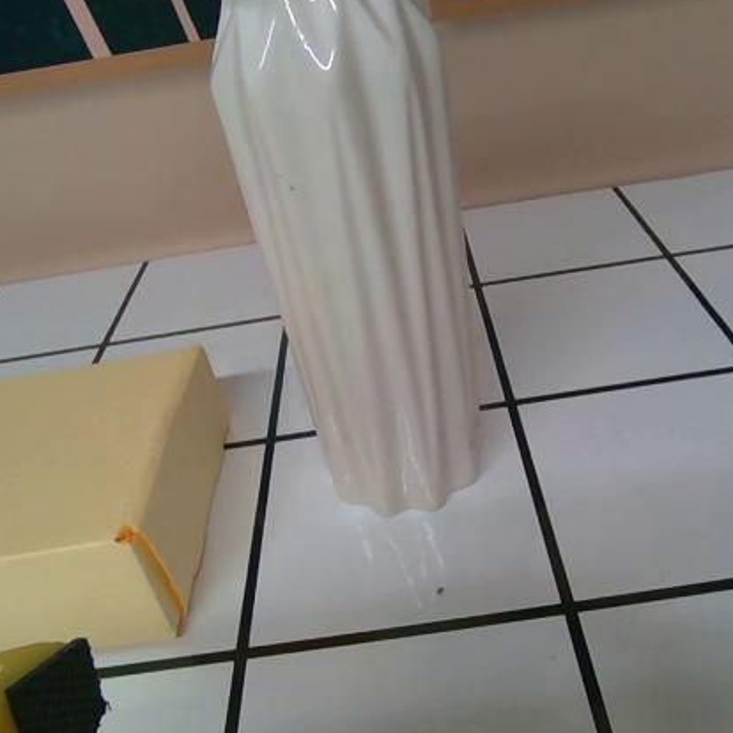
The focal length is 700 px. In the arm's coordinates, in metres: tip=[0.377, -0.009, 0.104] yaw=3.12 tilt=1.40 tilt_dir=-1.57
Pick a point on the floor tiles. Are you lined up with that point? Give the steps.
Floor tiles: pixel (684, 501)
Going straight down, the gripper lands: below the image
Offset right in the image ≈ 0.074 m
Offset up in the image ≈ 0.118 m
Image right, in the arm's axes = (cos(yaw), sin(yaw)) = (cos(3.12), sin(3.12)) = (-1.000, 0.022)
Image up, in the arm's axes = (-sin(yaw), cos(yaw)) = (-0.022, -1.000)
Move = offset right · image right + offset up · image up = 0.074 · (-1.000, 0.022) + 0.118 · (-0.022, -1.000) = (-0.077, -0.116) m
Goal = tip + move = (0.377, -0.009) + (-0.077, -0.116) = (0.300, -0.125) m
Distance to move = √((-0.077)² + (-0.116)²) = 0.139 m
Lined up (within 0.02 m)? 0.139 ≥ 0.02, so no
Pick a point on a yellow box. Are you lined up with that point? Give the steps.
Yellow box: pixel (13, 486)
Going straight down, the gripper lands: below the image
Offset right in the image ≈ -0.139 m
Offset up in the image ≈ 0.111 m
Image right, in the arm's axes = (cos(yaw), sin(yaw)) = (cos(3.12), sin(3.12)) = (-1.000, 0.022)
Image up, in the arm's axes = (-sin(yaw), cos(yaw)) = (-0.022, -1.000)
Move = offset right · image right + offset up · image up = -0.139 · (-1.000, 0.022) + 0.111 · (-0.022, -1.000) = (0.137, -0.114) m
Goal = tip + move = (0.377, -0.009) + (0.137, -0.114) = (0.514, -0.123) m
Distance to move = √(0.137² + (-0.114)²) = 0.178 m
Lined up (within 0.02 m)? 0.178 ≥ 0.02, so no
